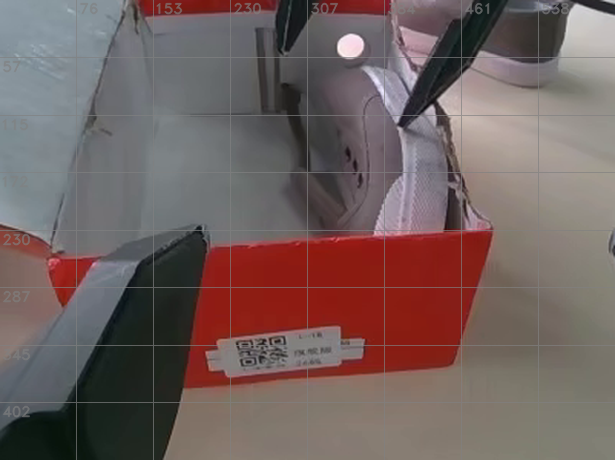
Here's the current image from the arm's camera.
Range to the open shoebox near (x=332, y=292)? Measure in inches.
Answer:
Around 8.7 inches.
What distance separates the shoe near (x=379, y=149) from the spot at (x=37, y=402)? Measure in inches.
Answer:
Around 8.7 inches.
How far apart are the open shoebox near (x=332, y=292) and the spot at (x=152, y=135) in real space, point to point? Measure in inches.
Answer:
Around 7.2 inches.
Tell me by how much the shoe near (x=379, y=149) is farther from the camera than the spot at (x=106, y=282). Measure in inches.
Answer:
Around 7.6 inches.
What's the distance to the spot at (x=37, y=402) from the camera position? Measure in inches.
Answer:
Around 2.5 inches.
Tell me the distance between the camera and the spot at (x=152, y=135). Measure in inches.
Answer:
Around 14.0 inches.
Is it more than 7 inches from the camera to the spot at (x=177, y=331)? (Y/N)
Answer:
N.
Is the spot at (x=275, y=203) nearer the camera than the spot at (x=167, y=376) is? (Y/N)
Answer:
N.
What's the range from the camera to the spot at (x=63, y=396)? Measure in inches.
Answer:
Around 2.5 inches.
